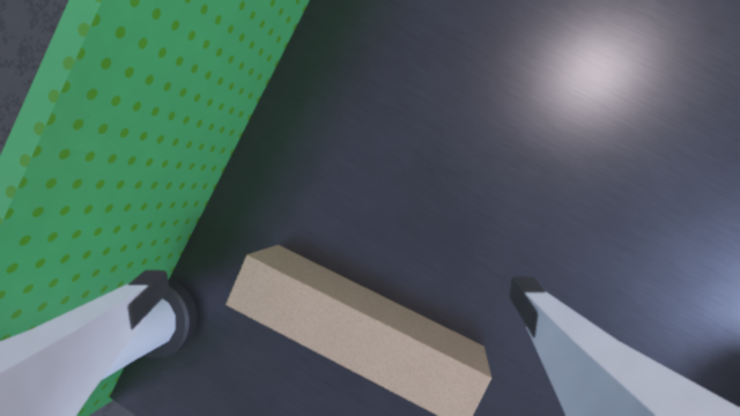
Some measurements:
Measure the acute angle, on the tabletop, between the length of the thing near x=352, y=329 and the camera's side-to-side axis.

About 24°.

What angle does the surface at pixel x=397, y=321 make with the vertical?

About 0°.

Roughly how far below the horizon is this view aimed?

About 80°.

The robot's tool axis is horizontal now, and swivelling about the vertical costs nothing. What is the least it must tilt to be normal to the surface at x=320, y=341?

About 90°.

